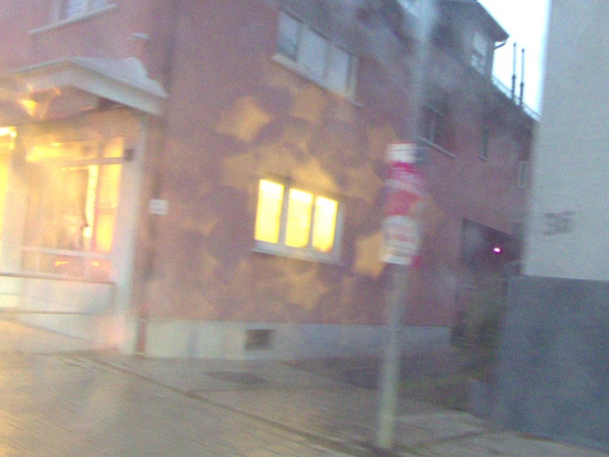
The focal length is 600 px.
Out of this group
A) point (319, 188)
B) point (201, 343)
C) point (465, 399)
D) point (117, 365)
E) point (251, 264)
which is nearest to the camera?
point (117, 365)

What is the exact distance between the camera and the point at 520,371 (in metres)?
6.31

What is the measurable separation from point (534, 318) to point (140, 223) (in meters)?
5.50

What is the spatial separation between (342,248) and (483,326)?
16.6ft

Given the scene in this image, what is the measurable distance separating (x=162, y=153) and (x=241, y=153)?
1608mm

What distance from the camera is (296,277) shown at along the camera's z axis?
36.8 feet

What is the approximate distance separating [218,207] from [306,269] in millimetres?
2342

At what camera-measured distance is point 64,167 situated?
10.1 metres

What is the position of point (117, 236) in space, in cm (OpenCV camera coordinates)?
(-260, 14, 887)

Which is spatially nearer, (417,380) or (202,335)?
(202,335)

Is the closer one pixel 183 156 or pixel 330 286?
pixel 183 156

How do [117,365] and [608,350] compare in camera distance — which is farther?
[117,365]

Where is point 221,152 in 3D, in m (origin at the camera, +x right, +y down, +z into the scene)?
(-1.27, -1.14, 9.85)

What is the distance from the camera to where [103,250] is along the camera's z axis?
30.0ft

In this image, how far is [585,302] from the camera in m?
5.88

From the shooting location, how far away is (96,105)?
841 centimetres

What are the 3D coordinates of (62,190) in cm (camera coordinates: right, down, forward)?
(-384, -55, 1030)

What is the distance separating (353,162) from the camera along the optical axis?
1238 centimetres

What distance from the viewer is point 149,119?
888cm

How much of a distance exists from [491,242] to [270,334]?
1119 centimetres

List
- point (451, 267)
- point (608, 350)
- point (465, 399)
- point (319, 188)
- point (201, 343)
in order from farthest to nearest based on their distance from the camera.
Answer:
point (451, 267), point (319, 188), point (201, 343), point (465, 399), point (608, 350)

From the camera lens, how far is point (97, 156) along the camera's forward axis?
9431mm

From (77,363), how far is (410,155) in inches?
195
